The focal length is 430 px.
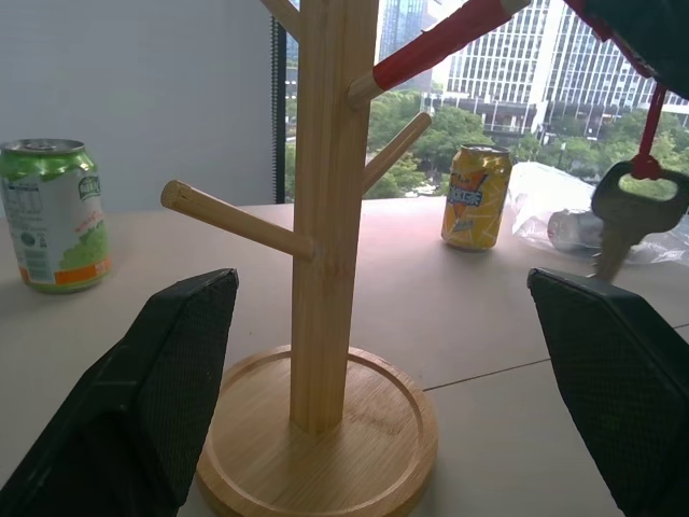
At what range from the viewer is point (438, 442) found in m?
0.230

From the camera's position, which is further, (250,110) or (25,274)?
(250,110)

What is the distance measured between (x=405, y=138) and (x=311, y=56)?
0.066m

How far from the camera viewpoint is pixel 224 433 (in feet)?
0.697

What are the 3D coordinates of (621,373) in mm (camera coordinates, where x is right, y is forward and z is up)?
(45, 67, -18)

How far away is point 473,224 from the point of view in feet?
1.576

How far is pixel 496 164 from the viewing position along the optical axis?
450 millimetres

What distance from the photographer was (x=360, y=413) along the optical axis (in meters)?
0.229

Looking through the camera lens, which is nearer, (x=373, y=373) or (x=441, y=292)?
(x=373, y=373)

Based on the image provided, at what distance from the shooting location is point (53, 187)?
0.999ft

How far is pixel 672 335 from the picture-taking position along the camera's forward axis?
65mm

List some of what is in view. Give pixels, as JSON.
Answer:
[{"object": "small key", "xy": [630, 211]}]

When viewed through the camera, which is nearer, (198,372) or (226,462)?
(198,372)

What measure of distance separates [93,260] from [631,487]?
1.233 ft

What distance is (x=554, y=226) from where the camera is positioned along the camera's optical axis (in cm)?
51.1

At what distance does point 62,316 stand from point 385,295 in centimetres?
26.3

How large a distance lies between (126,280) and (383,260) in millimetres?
253

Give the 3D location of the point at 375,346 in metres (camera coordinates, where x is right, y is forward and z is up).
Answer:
(0.024, 0.308, -0.063)
